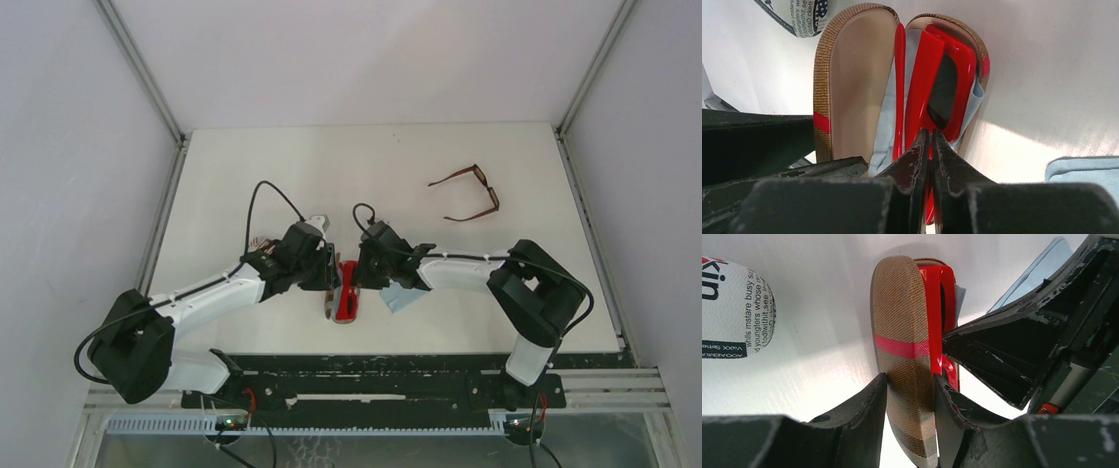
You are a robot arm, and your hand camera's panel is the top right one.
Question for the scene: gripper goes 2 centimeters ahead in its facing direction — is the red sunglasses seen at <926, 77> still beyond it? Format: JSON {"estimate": false}
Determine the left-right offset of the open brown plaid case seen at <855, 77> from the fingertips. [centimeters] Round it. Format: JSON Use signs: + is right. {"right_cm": -4}
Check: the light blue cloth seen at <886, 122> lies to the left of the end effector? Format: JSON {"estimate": true}
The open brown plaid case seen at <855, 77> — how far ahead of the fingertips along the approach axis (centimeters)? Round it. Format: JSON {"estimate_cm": 1}
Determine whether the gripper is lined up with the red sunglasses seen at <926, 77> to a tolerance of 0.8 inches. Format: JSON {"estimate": false}
